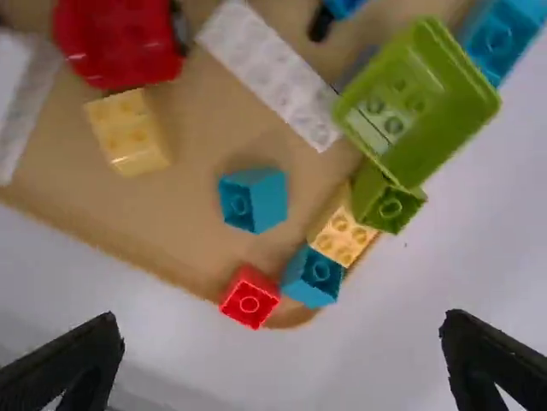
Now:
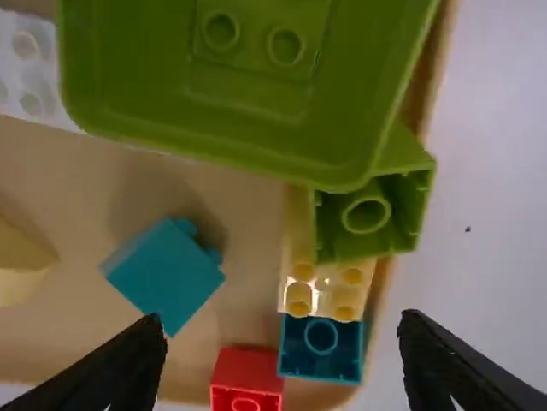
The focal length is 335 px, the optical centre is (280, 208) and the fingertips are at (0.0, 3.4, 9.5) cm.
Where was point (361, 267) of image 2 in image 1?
[368, 236]
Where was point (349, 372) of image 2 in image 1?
[330, 294]
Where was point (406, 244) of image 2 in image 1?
[393, 231]
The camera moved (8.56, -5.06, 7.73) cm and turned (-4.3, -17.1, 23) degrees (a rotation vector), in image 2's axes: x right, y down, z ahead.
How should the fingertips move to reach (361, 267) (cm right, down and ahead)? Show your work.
Same point in image 1: (368, 236)
Lens distortion: small
With the camera's turn undone = (368, 236) rotated by (4.3, 17.1, -23) degrees = (485, 150)
Parallax in x = 485 - 361 = 124 px
Pixels from centre = 485 - 280 = 205 px
Depth = (focal length * move right - pixels from centre * move ahead) / parallax = (335 * 8.56 - 205 * 7.73) / 124 = (2867.6 - 1584.65) / 124 = 1282.95 / 124 = 10.3 cm
Right of the camera = (x - centre x) * depth / focal length = (361 - 280) * 10.3 / 335 = 2.5 cm
Down from the camera = (y - centre y) * depth / focal length = (267 - 208) * 10.3 / 335 = 1.8 cm
From the fingertips = (right, down, depth) - fingertips = (2.5, 1.8, 10.3) - (0.0, 3.4, 9.5) = (2.5, -1.6, 0.8) cm
Between the fingers? no
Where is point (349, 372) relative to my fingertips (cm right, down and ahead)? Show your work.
Same point in image 1: (330, 294)
Lens distortion: small
With the camera's turn undone = (330, 294) rotated by (4.3, 17.1, -23) degrees = (465, 226)
Parallax in y = 226 - 372 = -146 px
Pixels from centre = 226 - 208 = 18 px
Depth = (focal length * move down - pixels from centre * move ahead) / parallax = (335 * (-5.06) - 18 * 7.73) / (-146) = (-1695.1 - 139.14) / (-146) = -1834.24 / (-146) = 12.6 cm
Right of the camera = (x - centre x) * depth / focal length = (349 - 280) * 12.6 / 335 = 2.6 cm
Down from the camera = (y - centre y) * depth / focal length = (372 - 208) * 12.6 / 335 = 6.2 cm
From the fingertips = (right, down, depth) - fingertips = (2.6, 6.2, 12.6) - (0.0, 3.4, 9.5) = (2.6, 2.8, 3.1) cm
Between the fingers? no
